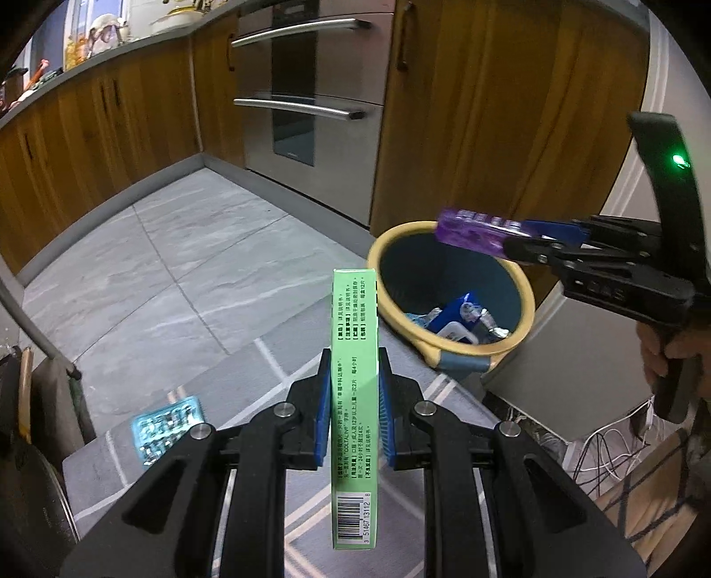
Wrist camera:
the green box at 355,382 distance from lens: 98 millimeters
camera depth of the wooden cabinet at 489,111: 330 millimeters
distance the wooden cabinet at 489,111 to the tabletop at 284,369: 483 millimeters
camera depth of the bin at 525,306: 345 millimeters
